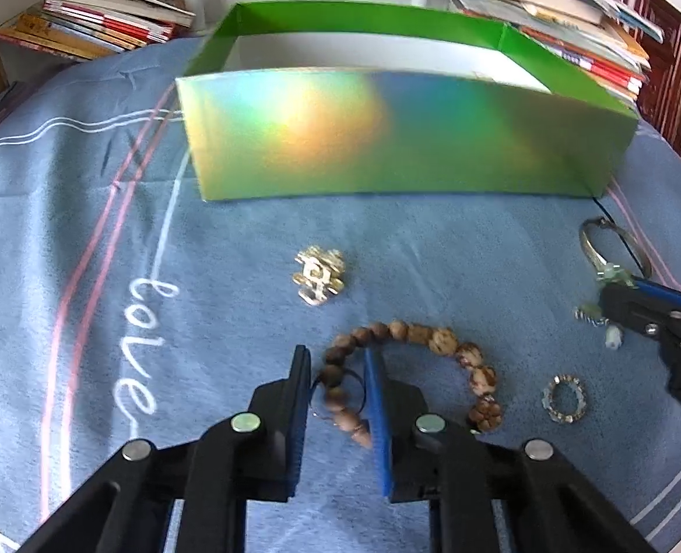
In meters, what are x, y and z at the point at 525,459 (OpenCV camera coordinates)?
(0.041, 0.040, 0.064)

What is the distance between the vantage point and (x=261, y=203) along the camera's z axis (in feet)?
0.606

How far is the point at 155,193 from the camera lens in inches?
7.38

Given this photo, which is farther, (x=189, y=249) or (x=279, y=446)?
(x=189, y=249)

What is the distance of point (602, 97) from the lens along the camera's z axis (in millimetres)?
185

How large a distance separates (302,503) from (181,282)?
0.350ft

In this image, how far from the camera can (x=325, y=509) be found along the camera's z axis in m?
0.101

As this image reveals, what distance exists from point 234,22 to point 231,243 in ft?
0.688

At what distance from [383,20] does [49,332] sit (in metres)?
0.349

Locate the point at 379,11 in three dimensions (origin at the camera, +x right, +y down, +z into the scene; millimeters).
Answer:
(37, -242, 262)

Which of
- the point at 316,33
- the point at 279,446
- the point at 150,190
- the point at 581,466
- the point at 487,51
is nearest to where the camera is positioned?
the point at 279,446

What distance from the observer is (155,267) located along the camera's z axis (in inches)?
6.11

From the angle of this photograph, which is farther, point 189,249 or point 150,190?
point 150,190

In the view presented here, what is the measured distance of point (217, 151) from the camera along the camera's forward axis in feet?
0.513

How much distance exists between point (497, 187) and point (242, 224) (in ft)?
0.485

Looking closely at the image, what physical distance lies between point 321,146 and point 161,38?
391 mm

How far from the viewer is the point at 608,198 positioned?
0.702 ft

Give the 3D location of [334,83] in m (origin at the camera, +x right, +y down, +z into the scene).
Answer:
(-0.002, -0.081, 0.136)

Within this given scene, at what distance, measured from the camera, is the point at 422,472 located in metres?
0.069

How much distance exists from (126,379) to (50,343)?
0.162 ft

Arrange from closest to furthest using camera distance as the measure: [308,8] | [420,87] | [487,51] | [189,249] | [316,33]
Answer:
[420,87] → [189,249] → [308,8] → [316,33] → [487,51]

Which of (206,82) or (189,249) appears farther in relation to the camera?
(189,249)

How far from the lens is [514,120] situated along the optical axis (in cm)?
15.8
